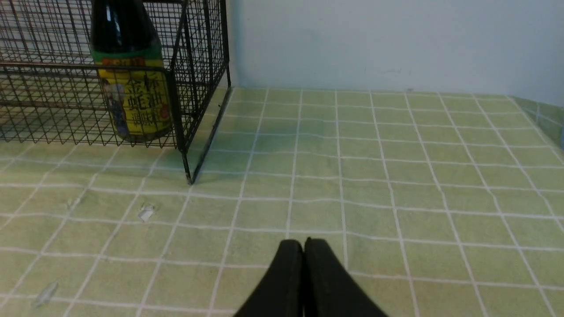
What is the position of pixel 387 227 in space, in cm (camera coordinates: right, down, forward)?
(8.7, 5.5, 35.8)

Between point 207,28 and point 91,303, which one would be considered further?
point 207,28

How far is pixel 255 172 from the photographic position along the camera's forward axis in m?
0.417

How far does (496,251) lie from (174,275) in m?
0.266

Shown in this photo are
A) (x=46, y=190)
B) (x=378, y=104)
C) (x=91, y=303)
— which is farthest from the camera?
(x=378, y=104)

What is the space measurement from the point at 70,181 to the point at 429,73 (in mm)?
475

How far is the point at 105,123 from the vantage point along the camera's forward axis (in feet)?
1.595

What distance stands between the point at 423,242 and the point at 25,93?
53.1cm

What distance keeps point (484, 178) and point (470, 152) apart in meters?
0.047

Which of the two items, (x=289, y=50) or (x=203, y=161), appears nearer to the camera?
(x=203, y=161)

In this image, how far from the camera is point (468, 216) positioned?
1.221 ft

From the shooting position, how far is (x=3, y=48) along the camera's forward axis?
0.572 metres

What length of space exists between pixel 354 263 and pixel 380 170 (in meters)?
0.136

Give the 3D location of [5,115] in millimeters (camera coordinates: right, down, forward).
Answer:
(-348, -62, 488)

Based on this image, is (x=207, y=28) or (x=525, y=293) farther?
(x=207, y=28)

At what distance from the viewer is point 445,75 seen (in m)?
0.574

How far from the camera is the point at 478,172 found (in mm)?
431

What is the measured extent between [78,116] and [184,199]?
0.713 feet

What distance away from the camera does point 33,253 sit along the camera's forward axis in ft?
1.066

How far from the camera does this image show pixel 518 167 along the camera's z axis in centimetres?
44.1

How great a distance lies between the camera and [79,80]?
1.865ft

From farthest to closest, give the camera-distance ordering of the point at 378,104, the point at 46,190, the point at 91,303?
the point at 378,104 > the point at 46,190 > the point at 91,303

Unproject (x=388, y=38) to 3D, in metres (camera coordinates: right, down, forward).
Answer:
(0.132, -0.173, 0.542)
